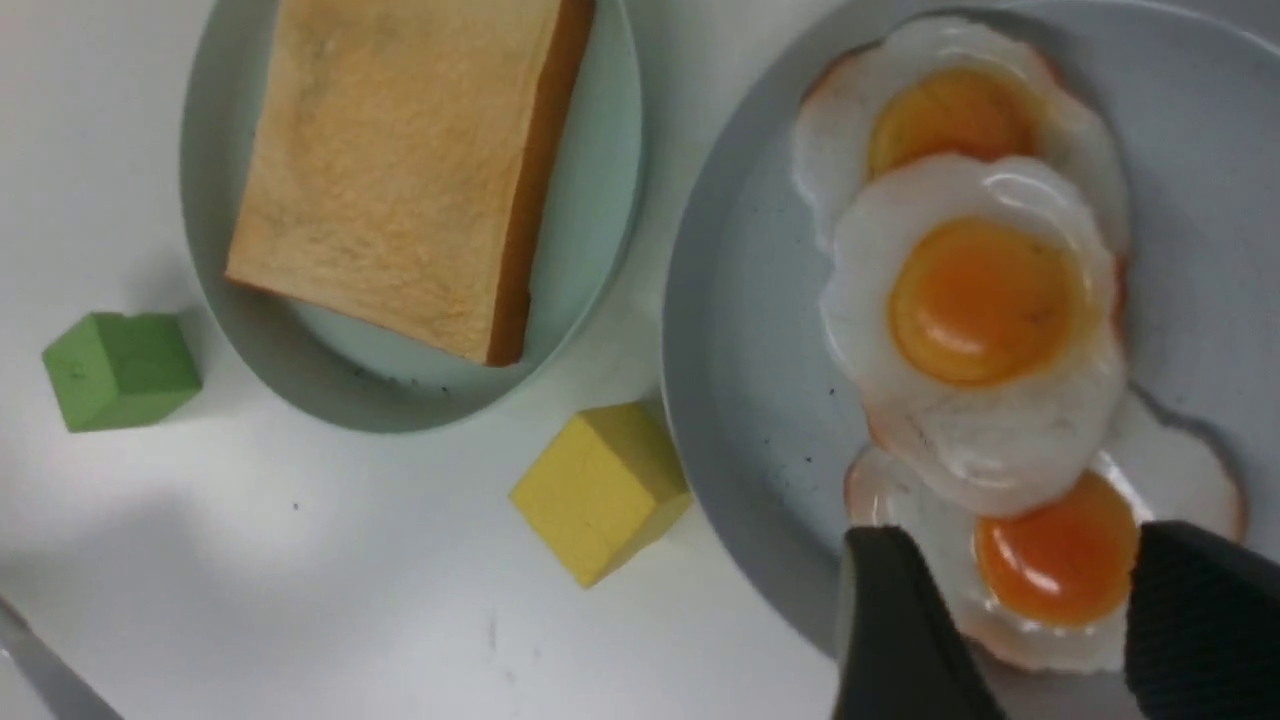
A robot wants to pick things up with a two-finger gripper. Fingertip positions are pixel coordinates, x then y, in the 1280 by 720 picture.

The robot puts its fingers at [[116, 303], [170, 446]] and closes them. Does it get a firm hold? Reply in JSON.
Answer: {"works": true}

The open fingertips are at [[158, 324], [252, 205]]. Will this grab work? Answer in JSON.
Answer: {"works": false, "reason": "finger_hits_object"}

